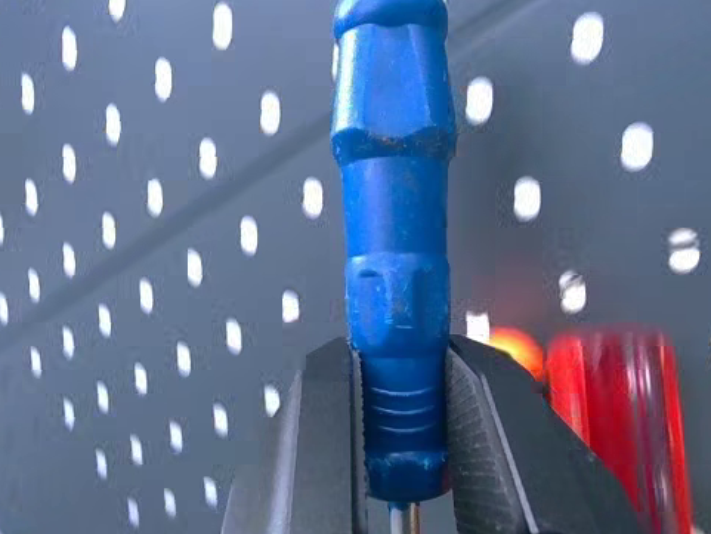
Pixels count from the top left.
What's the camera depth reading for the blue-handled screwdriver seen at <393, 195>? ~0.092 m
Which is at a greater distance from the camera, the spot at <524, 444> or the spot at <364, 204>? The spot at <364, 204>
How much distance separates the camera from the spot at <294, 289>? ~0.170 m
